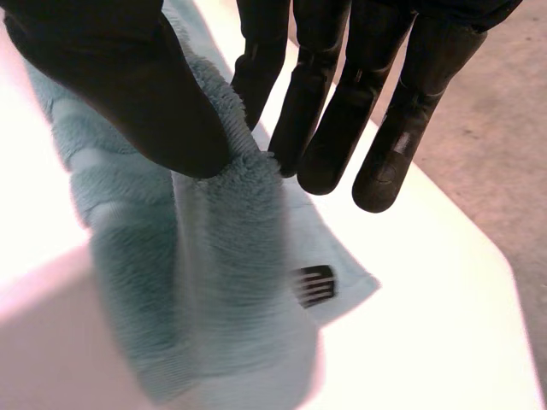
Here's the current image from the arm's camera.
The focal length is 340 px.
| range to the surface at (517,137) | 59 centimeters |
| range to the surface at (490,52) | 57 centimeters |
| sensor-to-surface at (486,102) distance | 59 centimeters |
| 3D distance between the surface at (486,102) and the surface at (490,52) | 8 centimeters |
| measured depth of the surface at (451,89) | 61 centimeters |
